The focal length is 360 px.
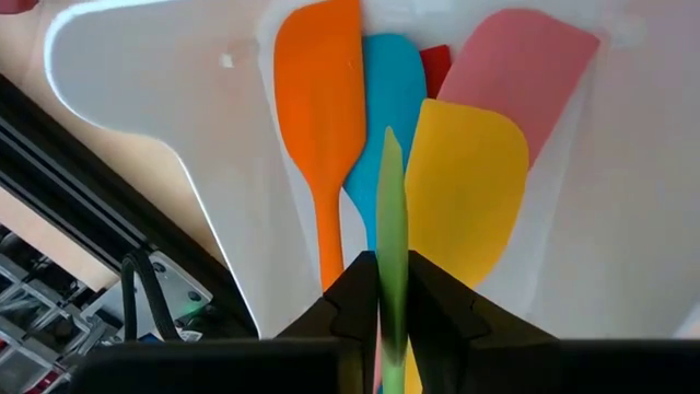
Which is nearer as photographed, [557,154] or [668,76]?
[668,76]

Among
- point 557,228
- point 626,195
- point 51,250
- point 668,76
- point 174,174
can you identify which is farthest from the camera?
point 51,250

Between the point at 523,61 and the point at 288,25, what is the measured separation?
0.079m

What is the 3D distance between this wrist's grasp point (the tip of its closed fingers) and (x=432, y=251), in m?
0.023

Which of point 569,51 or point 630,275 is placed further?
point 630,275

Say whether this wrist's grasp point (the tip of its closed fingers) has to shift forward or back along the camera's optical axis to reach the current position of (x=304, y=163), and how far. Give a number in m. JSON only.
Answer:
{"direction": "forward", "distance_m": 0.031}

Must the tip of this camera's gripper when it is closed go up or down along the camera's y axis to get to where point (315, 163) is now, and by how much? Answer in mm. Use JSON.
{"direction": "up", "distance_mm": 34}

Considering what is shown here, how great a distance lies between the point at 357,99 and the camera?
0.417 ft

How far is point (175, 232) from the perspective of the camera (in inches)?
9.27

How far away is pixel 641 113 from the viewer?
0.109 meters

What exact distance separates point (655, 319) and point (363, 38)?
168 mm

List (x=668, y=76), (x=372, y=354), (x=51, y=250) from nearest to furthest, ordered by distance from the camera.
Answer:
(x=372, y=354), (x=668, y=76), (x=51, y=250)

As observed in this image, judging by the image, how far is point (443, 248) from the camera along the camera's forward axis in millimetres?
123

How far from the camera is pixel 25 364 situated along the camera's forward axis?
4.619 feet

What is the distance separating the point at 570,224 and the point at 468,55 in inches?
3.22

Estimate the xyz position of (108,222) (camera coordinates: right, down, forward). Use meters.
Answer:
(-0.155, 0.014, 0.224)

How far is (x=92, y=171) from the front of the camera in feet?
0.691

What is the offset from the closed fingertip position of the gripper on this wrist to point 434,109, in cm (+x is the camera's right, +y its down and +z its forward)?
(1.6, -4.8, 0.4)

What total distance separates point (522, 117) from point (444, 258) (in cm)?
5.4

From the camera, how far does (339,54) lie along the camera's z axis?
122 millimetres

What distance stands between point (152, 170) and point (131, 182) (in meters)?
0.023

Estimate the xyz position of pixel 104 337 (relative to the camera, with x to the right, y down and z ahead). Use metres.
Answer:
(-0.214, 0.118, 0.303)

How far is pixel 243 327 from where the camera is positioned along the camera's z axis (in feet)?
0.769

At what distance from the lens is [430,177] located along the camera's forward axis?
0.117m

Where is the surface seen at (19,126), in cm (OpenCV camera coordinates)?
(-18.5, -4.1, 19.4)

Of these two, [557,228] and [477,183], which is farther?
[557,228]

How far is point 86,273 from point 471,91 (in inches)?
12.44
